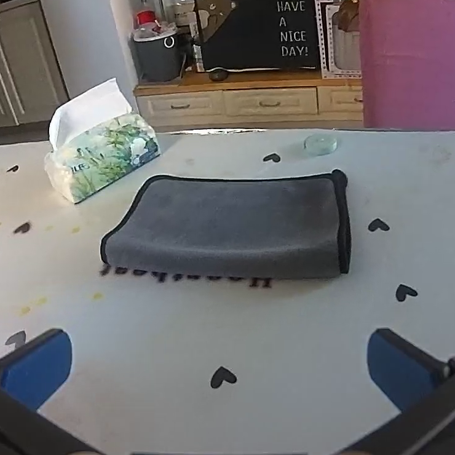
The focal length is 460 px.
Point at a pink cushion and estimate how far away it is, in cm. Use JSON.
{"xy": [440, 58], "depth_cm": 166.3}
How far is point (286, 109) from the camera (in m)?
2.25
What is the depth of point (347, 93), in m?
2.12
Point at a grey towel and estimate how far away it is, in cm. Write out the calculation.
Position in the image: (194, 227)
Edge pixels: (112, 231), (349, 223)
Apparent span = √((349 − 112)² + (231 − 223)²) = 237 px
True span ≈ 29.3 cm
Depth = focal length × true span / apparent span = 460 × 29.3 / 237 = 56.9 cm
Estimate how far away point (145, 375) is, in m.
0.43
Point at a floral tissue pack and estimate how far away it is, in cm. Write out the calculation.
Position in the image: (98, 141)
Edge pixels: (45, 168), (138, 114)
Apparent span = √((138 − 45)² + (168 − 114)²) = 108 px
True span ≈ 17.4 cm
Depth = focal length × true span / apparent span = 460 × 17.4 / 108 = 74.1 cm
